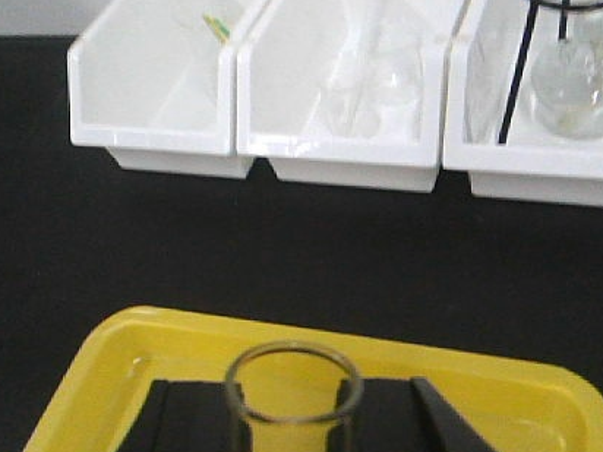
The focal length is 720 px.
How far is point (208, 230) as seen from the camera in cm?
57.9

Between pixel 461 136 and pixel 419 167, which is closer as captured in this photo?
pixel 461 136

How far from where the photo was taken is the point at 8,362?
1.759 feet

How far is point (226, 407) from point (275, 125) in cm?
47.8

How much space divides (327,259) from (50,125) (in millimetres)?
368

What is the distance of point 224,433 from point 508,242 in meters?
0.430

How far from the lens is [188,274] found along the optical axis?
0.551 m

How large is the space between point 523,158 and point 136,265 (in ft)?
0.987

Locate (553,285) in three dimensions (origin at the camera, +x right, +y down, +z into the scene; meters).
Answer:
(0.162, 0.039, 0.470)

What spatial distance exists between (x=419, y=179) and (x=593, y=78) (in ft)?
0.452

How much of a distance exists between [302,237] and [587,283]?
0.661ft

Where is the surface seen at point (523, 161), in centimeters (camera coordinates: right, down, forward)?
(14.1, -4.1, 46.6)

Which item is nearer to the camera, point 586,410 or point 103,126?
point 586,410

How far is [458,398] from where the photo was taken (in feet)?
1.367

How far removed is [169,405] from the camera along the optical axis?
0.364 ft

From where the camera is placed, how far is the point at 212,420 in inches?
4.10

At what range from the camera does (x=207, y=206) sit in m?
0.598

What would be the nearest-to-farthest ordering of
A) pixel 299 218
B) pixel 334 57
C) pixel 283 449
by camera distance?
pixel 283 449, pixel 299 218, pixel 334 57

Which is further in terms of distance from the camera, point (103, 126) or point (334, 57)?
point (334, 57)

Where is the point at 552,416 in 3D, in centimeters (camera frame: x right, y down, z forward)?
(13.7, 10.4, 39.8)

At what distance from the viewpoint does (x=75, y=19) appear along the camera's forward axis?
0.832m

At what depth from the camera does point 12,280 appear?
594 millimetres

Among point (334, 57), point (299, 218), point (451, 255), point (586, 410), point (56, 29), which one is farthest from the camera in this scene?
point (56, 29)
